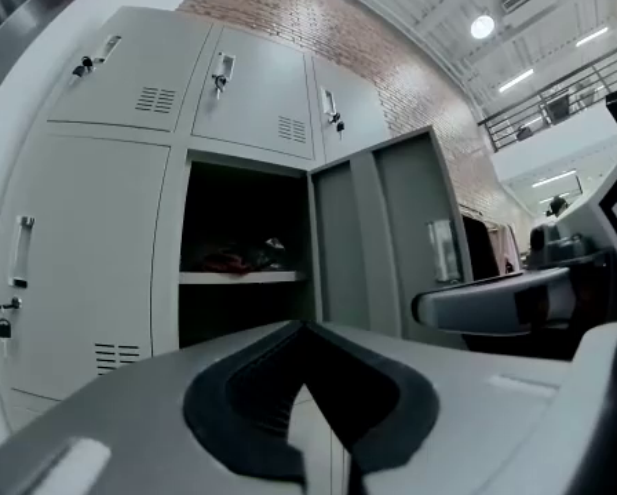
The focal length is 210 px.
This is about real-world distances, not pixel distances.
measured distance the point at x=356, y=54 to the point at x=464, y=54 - 3.365 m
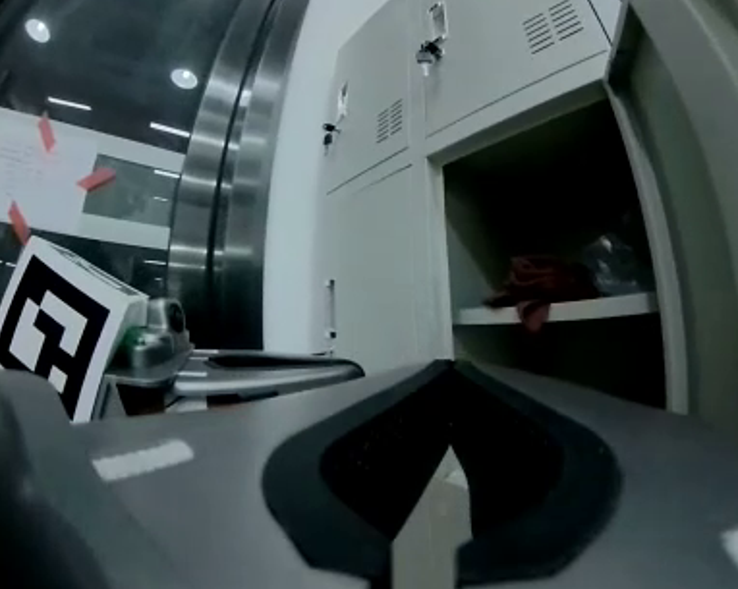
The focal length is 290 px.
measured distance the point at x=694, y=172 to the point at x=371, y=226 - 0.415 m
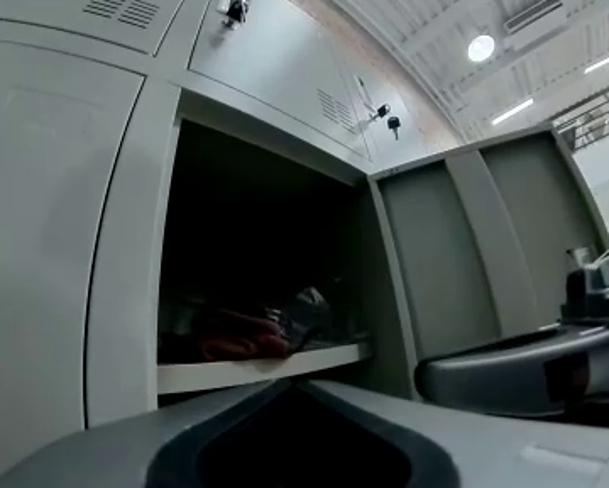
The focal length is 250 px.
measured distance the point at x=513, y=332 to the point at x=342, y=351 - 0.180 m
